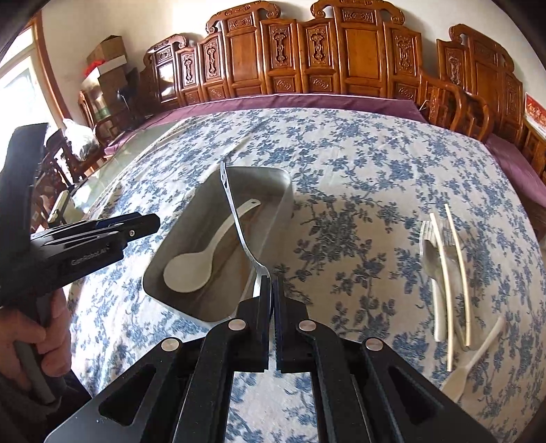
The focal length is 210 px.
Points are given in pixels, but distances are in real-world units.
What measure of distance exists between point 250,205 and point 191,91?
147.6 centimetres

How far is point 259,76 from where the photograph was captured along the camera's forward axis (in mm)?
1088

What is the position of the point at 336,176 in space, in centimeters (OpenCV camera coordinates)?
(10.4, -7.5, 33.6)

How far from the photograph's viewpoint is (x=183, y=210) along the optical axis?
253 mm

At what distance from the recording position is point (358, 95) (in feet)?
3.139

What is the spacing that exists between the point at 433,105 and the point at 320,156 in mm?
767

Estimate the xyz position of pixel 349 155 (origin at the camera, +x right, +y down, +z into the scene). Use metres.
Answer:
(0.145, -0.127, 0.373)

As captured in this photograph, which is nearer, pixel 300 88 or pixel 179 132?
pixel 179 132

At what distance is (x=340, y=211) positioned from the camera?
0.285 metres

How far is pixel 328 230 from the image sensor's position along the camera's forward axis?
0.267 meters

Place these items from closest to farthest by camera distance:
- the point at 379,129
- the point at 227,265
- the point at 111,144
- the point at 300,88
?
the point at 227,265 → the point at 379,129 → the point at 300,88 → the point at 111,144

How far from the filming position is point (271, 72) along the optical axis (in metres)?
1.051

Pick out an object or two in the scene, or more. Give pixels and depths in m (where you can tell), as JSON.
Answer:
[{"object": "blue-flowered white cloth", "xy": [359, 177], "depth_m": 0.326}, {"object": "white plastic spoon", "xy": [473, 360]}, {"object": "grey rectangular tray", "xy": [158, 274], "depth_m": 0.213}]

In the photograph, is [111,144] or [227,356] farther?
[111,144]

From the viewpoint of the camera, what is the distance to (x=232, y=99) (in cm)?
117.4

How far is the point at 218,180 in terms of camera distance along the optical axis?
1.009 ft

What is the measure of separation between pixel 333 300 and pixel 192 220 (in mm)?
200

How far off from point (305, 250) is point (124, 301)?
10.45 inches
